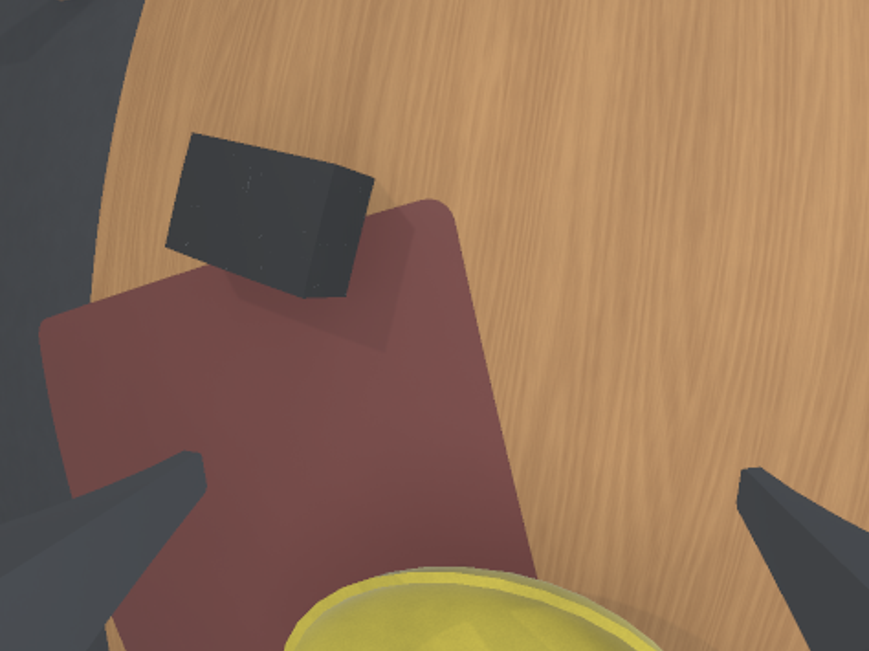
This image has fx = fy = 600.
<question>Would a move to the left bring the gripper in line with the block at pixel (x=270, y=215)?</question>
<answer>yep</answer>
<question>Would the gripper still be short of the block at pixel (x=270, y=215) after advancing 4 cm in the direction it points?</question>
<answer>yep</answer>
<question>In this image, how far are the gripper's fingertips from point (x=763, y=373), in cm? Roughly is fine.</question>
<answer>8</answer>
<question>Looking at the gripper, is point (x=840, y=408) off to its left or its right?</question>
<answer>right</answer>
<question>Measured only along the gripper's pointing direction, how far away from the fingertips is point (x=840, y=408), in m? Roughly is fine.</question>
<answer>0.03</answer>
